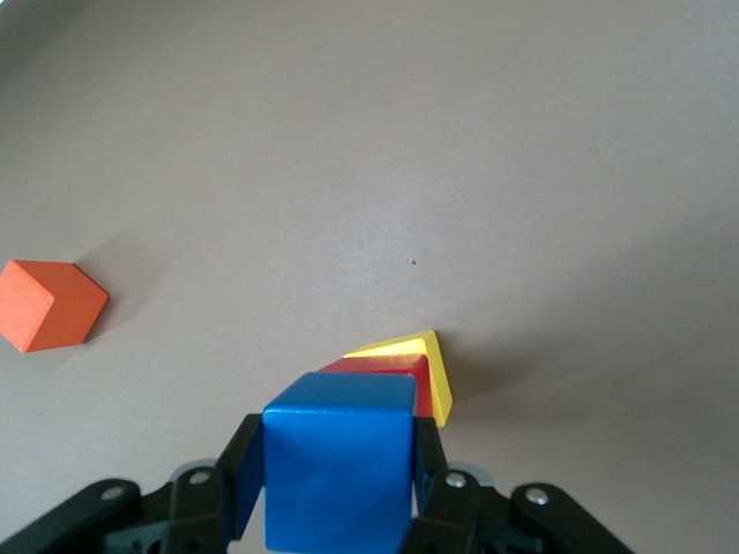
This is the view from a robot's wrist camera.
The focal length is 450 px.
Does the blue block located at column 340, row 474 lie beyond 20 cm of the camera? Nope.
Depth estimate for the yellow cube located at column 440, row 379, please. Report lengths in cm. 26.8
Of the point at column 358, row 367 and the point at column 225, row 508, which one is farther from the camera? point at column 358, row 367
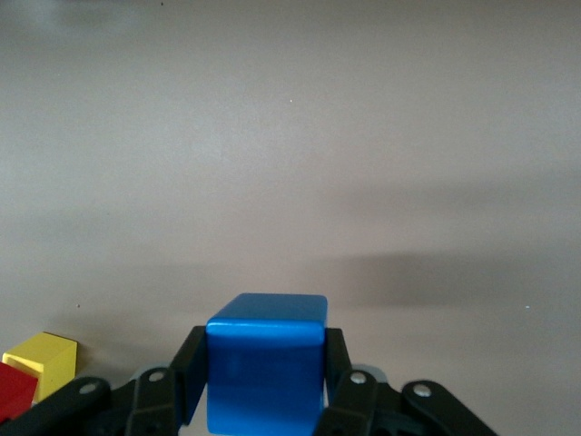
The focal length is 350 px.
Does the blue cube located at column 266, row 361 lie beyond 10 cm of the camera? Yep.
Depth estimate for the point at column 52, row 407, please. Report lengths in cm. 10.0
